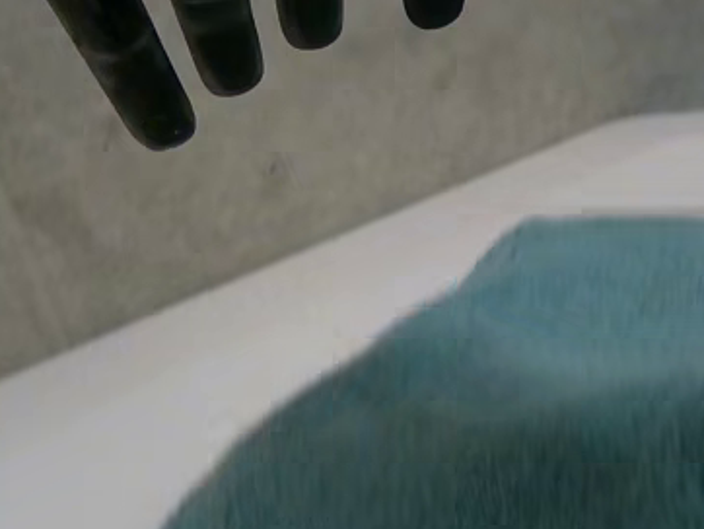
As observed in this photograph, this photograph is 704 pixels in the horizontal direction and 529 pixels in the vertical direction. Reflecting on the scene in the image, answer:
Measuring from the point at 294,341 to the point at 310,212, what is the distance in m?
0.26

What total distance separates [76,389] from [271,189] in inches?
10.04

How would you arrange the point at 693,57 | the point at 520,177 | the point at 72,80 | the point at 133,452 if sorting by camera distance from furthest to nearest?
the point at 693,57 > the point at 520,177 > the point at 72,80 > the point at 133,452

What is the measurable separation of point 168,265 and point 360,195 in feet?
0.62

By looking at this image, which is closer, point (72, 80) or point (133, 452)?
point (133, 452)

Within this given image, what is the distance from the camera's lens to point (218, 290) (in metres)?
0.67

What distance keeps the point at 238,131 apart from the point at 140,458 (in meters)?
0.36

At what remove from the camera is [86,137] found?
62.7 centimetres

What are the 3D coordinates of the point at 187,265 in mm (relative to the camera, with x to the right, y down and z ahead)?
(-137, 2, 672)

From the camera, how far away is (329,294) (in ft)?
1.83

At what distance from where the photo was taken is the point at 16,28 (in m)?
0.60

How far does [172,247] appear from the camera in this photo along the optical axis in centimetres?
66.5

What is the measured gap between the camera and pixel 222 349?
20.13 inches

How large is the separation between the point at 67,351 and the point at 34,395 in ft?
0.29

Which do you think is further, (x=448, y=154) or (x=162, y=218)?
(x=448, y=154)

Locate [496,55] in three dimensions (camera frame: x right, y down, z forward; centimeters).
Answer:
(15.2, -21.8, 79.9)

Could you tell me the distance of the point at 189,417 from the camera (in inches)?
16.30

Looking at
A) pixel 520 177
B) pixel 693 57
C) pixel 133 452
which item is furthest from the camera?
pixel 693 57

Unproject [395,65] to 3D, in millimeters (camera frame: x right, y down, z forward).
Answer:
(43, -190, 745)

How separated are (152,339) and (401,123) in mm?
322

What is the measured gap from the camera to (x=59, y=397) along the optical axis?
521mm

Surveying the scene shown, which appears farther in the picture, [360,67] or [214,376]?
[360,67]

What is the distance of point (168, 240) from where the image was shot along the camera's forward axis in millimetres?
663
